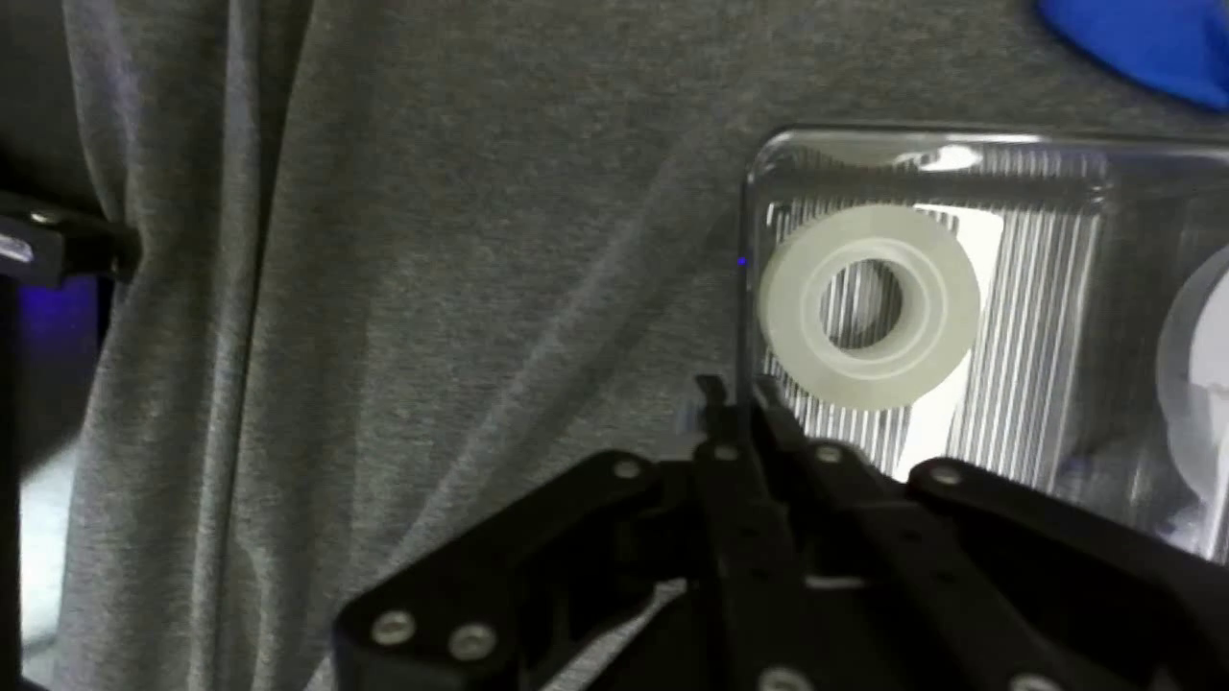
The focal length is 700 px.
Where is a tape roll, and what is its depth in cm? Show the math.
Location: (872, 377)
Edges: (782, 364), (960, 245)
Size in the image = √((960 - 782)² + (364 - 245)²) = 214 px
Real size ≈ 5.8 cm
Distance from the camera = focal length · real size / size in the image = 700 · 5.8 / 214 = 19.0 cm
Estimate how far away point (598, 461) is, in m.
0.121
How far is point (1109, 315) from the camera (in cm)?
20.8
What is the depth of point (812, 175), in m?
0.202
